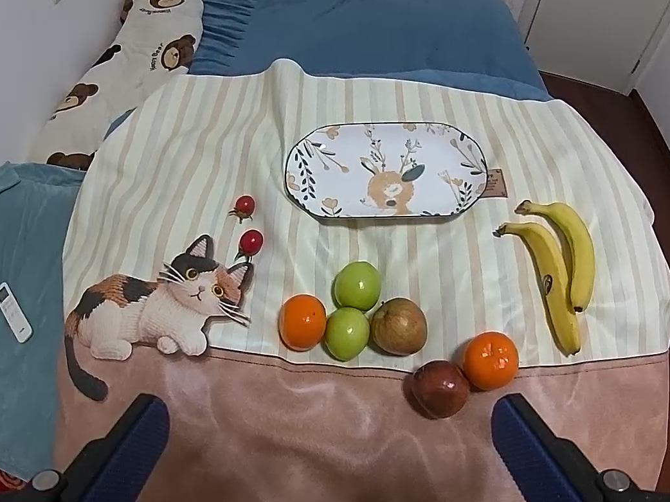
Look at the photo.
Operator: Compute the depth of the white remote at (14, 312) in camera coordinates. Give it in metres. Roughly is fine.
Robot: About 0.63 m.
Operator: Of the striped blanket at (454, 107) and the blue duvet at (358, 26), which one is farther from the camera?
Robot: The blue duvet.
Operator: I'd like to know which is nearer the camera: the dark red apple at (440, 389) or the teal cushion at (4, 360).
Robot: The dark red apple.
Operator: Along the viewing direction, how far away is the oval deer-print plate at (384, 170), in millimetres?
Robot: About 457 mm.
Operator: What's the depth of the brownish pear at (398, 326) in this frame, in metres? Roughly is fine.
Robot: About 0.36 m.
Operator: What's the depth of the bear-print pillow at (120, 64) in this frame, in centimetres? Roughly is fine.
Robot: About 95 cm.
